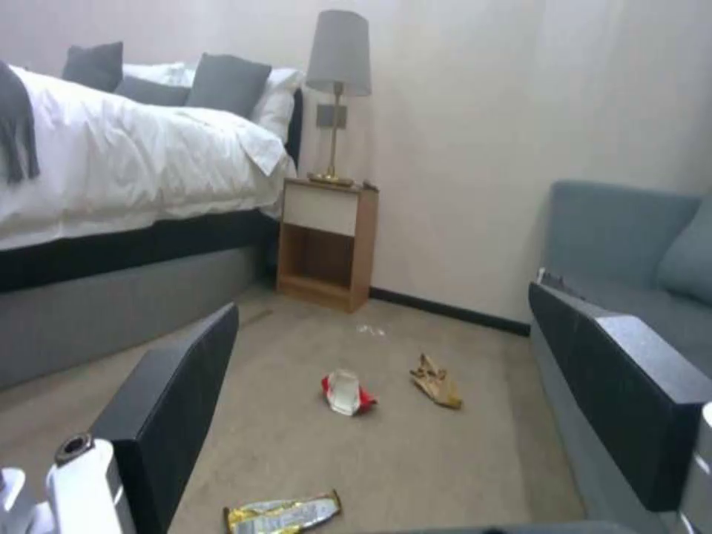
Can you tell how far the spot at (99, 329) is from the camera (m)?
about 1.0 meters
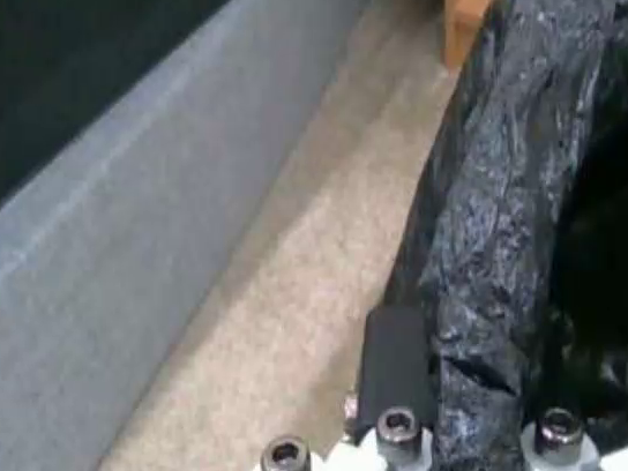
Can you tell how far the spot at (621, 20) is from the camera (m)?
about 0.1 meters
